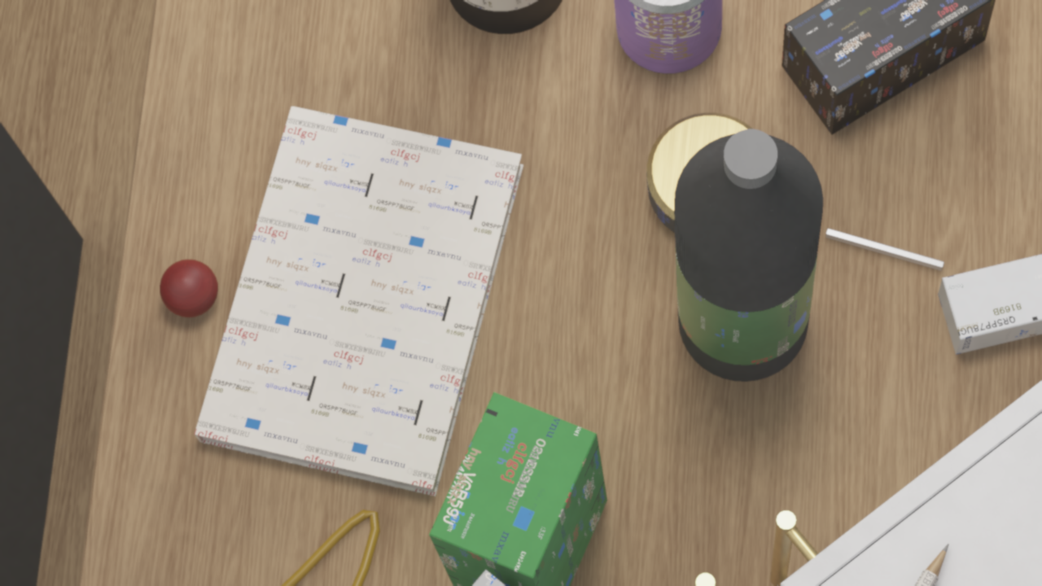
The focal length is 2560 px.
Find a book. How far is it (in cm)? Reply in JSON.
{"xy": [361, 300], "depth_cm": 173.1}
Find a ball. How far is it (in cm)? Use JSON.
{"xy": [188, 288], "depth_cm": 172.3}
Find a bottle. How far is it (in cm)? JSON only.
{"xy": [746, 254], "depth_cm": 148.6}
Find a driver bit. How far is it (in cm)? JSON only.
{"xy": [884, 249], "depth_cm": 173.2}
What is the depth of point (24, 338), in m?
2.498
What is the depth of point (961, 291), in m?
1.688
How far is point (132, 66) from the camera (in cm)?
275.9
